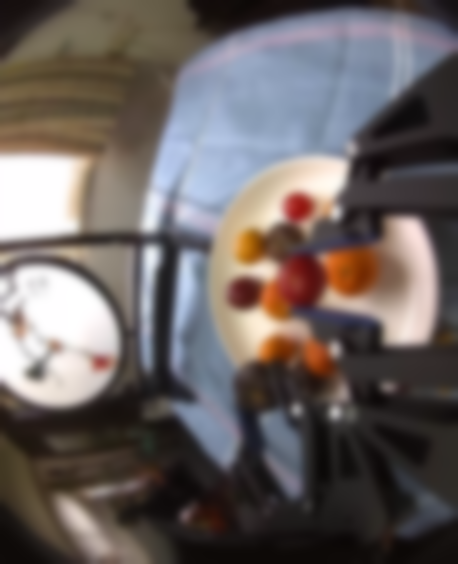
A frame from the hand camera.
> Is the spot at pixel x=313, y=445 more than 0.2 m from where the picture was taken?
no
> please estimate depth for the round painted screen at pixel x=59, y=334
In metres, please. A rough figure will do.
Roughly 0.25 m from the viewpoint.
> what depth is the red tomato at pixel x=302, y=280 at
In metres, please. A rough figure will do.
Close to 0.11 m.
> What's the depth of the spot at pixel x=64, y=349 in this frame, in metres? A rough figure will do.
Somewhere near 0.26 m.
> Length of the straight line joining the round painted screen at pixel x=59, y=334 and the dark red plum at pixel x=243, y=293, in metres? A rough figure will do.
Around 0.30 m.
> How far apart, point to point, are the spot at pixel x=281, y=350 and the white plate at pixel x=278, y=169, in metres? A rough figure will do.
That's roughly 0.19 m.
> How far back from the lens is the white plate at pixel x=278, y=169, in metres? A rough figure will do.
It's roughly 0.20 m from the lens.
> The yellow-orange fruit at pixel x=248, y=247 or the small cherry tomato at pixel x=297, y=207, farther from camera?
The yellow-orange fruit is the farther one.
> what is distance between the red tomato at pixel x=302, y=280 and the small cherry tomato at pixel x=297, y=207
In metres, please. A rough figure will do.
It comes to 0.11 m.
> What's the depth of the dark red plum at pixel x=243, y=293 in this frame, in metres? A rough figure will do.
That's 0.24 m.
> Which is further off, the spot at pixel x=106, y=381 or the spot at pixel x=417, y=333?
The spot at pixel x=106, y=381, it's more distant.
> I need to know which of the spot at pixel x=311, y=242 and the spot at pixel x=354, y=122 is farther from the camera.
The spot at pixel x=354, y=122 is more distant.
